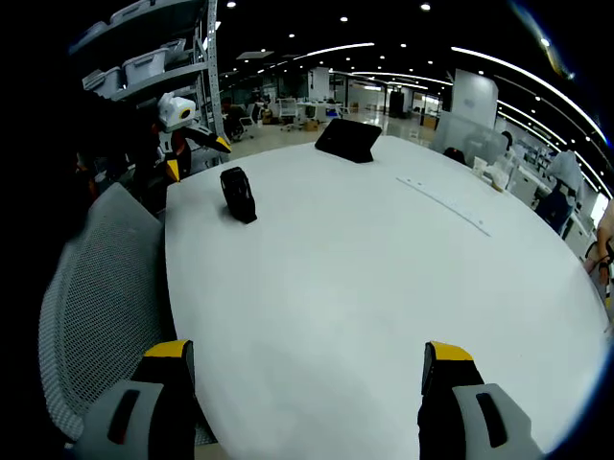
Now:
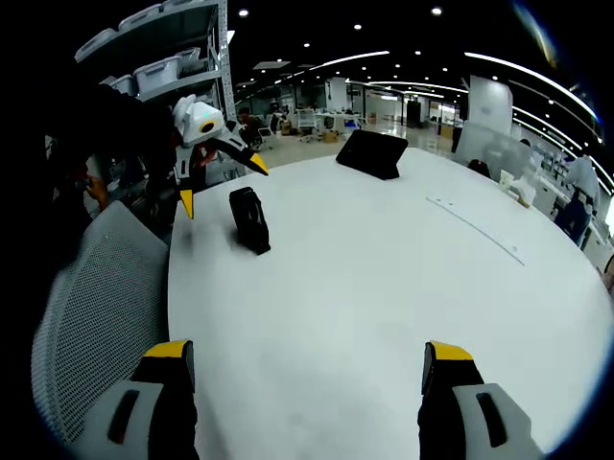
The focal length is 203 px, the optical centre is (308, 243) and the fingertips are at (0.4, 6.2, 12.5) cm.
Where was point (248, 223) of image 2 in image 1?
[238, 198]
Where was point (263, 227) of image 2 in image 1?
[250, 201]
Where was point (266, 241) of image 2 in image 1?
[253, 213]
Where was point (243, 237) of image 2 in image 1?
[232, 210]
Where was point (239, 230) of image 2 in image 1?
[228, 204]
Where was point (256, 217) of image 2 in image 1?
[245, 191]
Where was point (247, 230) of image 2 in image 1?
[236, 204]
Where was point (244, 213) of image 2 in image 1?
[234, 188]
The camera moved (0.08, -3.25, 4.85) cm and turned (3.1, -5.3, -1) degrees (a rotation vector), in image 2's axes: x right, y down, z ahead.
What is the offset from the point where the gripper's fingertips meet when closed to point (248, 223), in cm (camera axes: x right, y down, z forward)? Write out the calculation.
In image 1: (238, 198)
Lens distortion: too large to triangulate
Depth ≈ 29.8 cm
Right of the camera ≈ -9.0 cm
Down from the camera ≈ -3.0 cm
Offset = (right, down, depth) − fingertips = (-9.0, -3.0, 29.8) − (0.4, 6.2, 12.5) = (-9.4, -9.2, 17.3) cm
Would the fingertips close on that exact spot? no
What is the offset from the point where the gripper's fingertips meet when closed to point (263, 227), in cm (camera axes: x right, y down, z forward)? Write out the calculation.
In image 1: (250, 201)
Lens distortion: too large to triangulate
Depth ≈ 30.8 cm
Right of the camera ≈ -7.0 cm
Down from the camera ≈ -2.4 cm
Offset = (right, down, depth) − fingertips = (-7.0, -2.4, 30.8) − (0.4, 6.2, 12.5) = (-7.4, -8.6, 18.3) cm
Would the fingertips close on that exact spot? no
